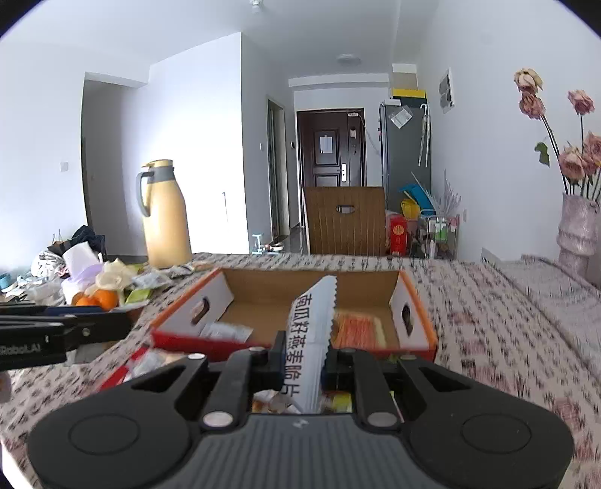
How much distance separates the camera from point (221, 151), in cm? Point (221, 151) sits about 275.1cm away.
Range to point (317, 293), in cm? Roughly 12.1cm from the viewpoint.
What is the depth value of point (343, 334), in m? 0.366m, roughly.
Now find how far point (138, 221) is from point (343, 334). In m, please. About 3.788m apart.
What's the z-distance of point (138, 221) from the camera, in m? Maybe 3.294m.
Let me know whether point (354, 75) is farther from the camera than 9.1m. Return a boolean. false
